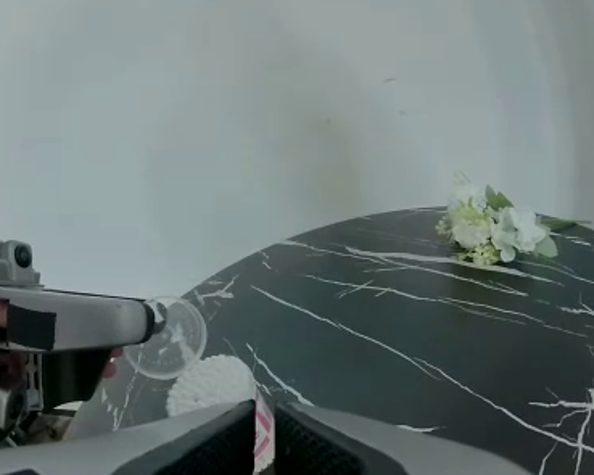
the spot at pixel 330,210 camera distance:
0.578 meters.
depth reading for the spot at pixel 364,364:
0.187 meters.
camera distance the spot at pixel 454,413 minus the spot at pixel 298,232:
-0.466 meters.
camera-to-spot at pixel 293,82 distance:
0.502 meters.
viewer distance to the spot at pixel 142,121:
0.504 meters.
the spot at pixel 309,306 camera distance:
0.294 meters.
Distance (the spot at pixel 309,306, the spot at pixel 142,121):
0.570 meters.
